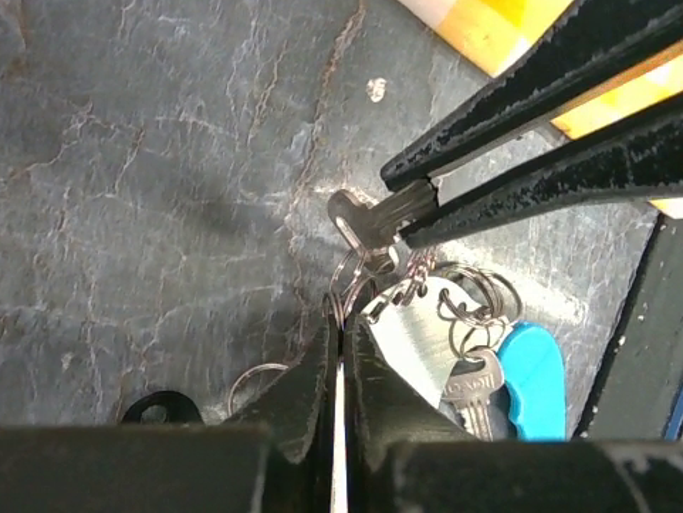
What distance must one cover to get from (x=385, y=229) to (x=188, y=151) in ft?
0.181

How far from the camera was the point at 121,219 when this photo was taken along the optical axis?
0.449ft

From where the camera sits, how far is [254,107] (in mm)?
149

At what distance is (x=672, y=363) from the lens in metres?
0.261

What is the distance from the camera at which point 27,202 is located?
12.7cm

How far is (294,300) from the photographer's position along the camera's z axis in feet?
0.533

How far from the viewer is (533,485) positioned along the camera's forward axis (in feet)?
0.104

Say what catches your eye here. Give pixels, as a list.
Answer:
- key (352, 215)
- keyring (456, 303)

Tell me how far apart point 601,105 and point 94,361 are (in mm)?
184

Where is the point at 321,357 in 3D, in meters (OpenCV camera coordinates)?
(-0.004, 0.020, 0.112)

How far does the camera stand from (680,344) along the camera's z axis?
0.859 feet

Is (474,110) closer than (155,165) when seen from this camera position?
Yes

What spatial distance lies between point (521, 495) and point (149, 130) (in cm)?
12.9

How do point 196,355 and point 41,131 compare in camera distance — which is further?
point 196,355

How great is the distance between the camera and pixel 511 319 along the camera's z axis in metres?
0.193

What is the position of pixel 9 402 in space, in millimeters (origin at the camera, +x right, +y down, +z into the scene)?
(-78, 34, 130)

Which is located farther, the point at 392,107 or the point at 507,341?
the point at 507,341

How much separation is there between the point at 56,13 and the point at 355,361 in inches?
4.00
